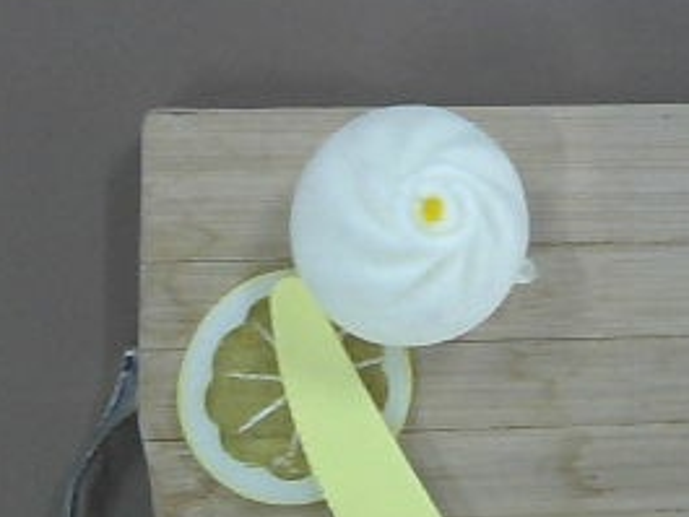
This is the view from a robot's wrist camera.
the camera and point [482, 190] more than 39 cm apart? no
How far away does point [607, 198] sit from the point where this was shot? about 32.4 cm
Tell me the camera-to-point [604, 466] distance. about 31.7 cm
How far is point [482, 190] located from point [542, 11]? about 8.4 cm
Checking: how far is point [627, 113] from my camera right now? about 32.7 cm
